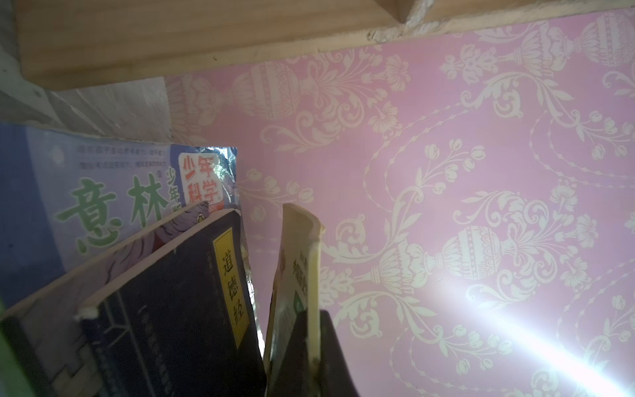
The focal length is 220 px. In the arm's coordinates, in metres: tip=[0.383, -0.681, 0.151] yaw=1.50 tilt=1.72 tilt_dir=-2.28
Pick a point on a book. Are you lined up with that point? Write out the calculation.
Book: at (168, 324)
Spot straight below the gripper: (125, 363)
Error right in the image: about -0.012 m (measured parallel to the ground, though from here the point appears right of the landing spot)
Error up in the image: about 0.021 m
Image right, in the arm's axes = (cos(yaw), sin(yaw)) = (cos(1.50), sin(1.50)) = (0.071, 0.997)
Image up, in the arm's axes = (-sin(yaw), cos(yaw)) = (-0.997, 0.071)
Move = error right * image right + error up * image up = -0.012 * (0.071, 0.997) + 0.021 * (-0.997, 0.071) = (-0.022, -0.010) m
Goal = tip + move = (0.383, -0.681) + (-0.022, -0.010) = (0.361, -0.691) m
Distance to move = sqrt((-0.022)^2 + (-0.010)^2) = 0.024 m
Lined up (within 0.02 m)? 0.024 >= 0.02, so no
